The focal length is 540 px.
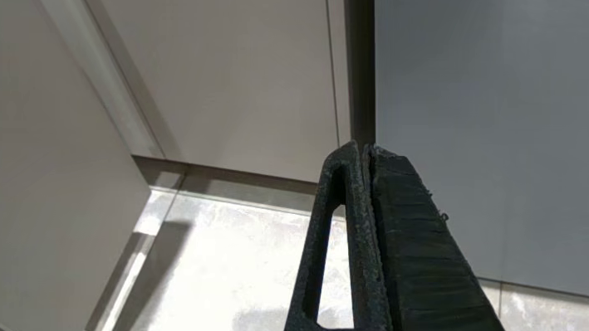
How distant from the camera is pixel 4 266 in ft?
1.999

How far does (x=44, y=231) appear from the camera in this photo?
0.666 m

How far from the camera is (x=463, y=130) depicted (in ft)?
1.926

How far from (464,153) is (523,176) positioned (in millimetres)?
77

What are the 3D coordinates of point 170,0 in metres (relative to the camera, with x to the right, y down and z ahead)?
(-0.143, -0.192, 0.644)

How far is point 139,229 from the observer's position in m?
0.974

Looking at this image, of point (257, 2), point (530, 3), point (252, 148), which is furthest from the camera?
point (252, 148)

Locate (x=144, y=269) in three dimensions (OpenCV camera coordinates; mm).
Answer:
(-257, 179, 933)

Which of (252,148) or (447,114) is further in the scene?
(252,148)

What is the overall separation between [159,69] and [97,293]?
33.8 cm

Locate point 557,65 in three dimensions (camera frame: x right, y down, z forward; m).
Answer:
(0.239, -0.091, 0.478)

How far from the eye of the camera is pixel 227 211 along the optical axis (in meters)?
0.964

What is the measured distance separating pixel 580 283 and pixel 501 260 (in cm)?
12.0

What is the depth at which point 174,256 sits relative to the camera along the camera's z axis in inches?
36.91

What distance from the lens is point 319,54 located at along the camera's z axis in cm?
64.4

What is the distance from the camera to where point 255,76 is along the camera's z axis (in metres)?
0.714

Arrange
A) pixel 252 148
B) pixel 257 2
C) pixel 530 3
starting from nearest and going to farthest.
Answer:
pixel 530 3 → pixel 257 2 → pixel 252 148

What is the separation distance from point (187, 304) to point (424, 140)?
497 mm

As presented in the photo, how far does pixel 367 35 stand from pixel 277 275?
0.442m

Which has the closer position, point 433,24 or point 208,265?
point 433,24

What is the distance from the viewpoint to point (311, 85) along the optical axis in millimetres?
693

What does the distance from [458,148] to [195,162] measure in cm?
49.1

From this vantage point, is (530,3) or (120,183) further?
(120,183)
